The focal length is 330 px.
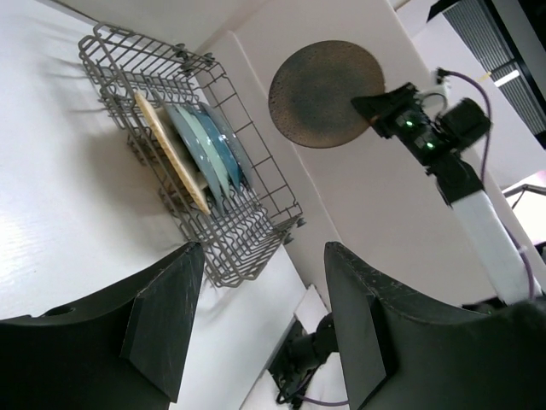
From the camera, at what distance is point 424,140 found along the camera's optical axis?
565 millimetres

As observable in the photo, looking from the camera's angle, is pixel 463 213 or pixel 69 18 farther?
pixel 69 18

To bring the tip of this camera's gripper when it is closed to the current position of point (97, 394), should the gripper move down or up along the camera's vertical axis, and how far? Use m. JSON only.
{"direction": "down", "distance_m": 0.021}

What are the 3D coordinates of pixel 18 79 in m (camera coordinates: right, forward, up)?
(-0.330, 0.424, 0.167)

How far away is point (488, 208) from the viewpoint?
1.727 feet

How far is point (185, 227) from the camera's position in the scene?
573 mm

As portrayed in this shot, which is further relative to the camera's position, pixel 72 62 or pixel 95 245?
pixel 72 62

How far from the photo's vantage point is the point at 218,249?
0.632 metres

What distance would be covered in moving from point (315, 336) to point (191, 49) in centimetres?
82.3

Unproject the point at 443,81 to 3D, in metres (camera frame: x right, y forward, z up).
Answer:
(0.296, 0.585, 0.227)

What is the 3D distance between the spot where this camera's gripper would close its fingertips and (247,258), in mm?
543

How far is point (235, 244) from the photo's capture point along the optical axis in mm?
703

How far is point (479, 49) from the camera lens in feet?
8.221

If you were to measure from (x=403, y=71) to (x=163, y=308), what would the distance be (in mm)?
867

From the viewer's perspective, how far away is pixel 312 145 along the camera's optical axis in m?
0.691

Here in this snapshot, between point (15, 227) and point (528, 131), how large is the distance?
2.060 m

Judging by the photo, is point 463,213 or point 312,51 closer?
point 463,213

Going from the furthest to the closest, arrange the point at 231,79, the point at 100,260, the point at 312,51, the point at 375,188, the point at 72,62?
the point at 231,79 > the point at 375,188 > the point at 312,51 > the point at 72,62 > the point at 100,260

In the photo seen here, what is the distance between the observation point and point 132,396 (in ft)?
0.255

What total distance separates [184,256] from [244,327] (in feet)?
1.701

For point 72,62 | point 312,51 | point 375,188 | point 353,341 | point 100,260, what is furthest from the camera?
point 375,188

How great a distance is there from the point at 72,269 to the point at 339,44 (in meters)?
0.622

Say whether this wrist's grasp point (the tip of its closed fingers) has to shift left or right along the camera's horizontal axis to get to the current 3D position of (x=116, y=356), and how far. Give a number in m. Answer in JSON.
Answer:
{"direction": "left", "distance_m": 0.027}

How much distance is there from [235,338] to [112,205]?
29.4 centimetres

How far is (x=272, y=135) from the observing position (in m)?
0.938

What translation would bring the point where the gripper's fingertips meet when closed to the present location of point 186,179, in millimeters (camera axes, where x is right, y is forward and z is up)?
(-111, 289, 56)

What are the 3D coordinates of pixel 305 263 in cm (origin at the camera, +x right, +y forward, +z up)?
(8.7, 96.5, -15.4)
